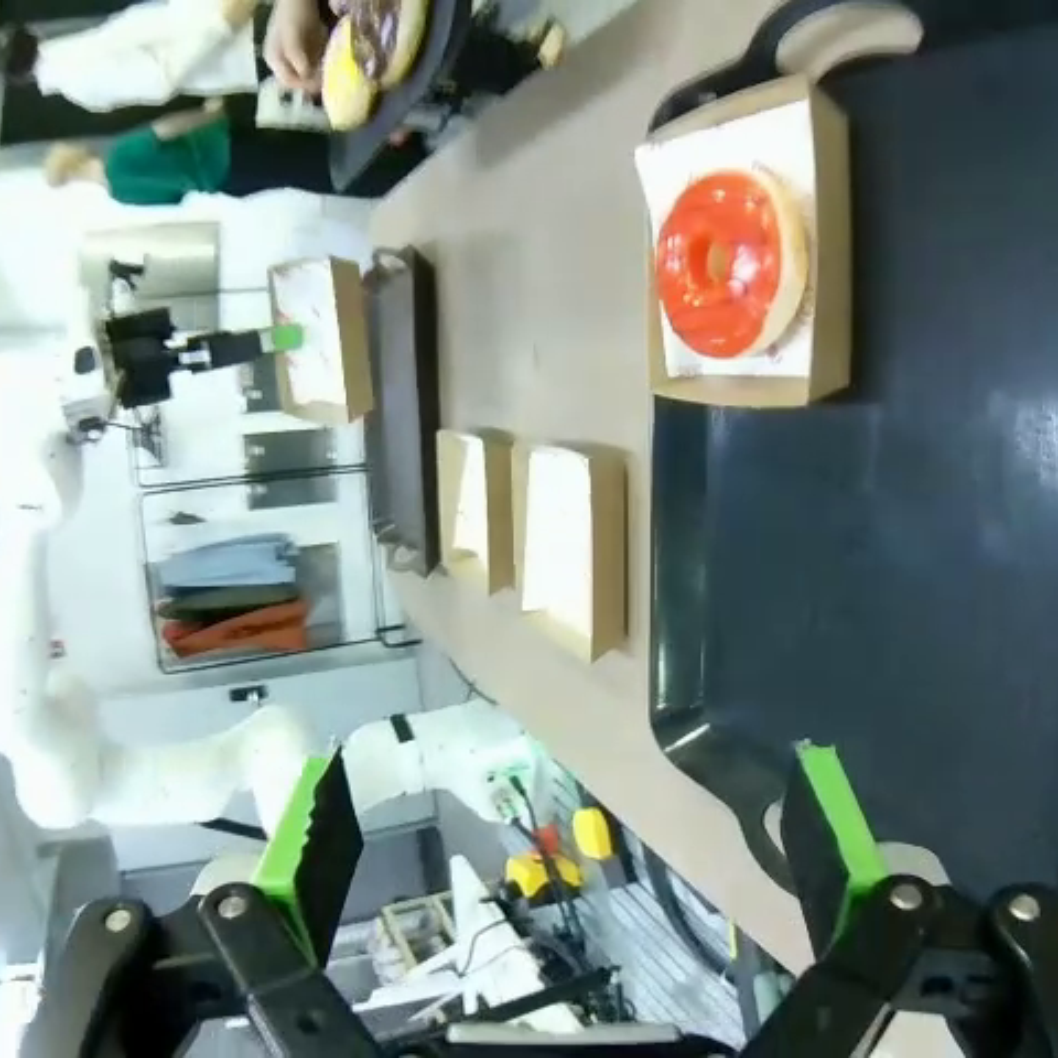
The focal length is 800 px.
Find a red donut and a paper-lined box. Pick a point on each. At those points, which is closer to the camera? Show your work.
Red donut: pixel (732, 252), depth: about 34.5 cm
Paper-lined box: pixel (571, 490), depth: about 57.7 cm
Depths: 34.5 < 57.7
Answer: red donut
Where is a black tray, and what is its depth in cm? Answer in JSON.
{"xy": [898, 567], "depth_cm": 32.1}
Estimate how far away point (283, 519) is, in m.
4.52
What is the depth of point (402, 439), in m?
1.03
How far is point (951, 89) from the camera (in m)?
0.26
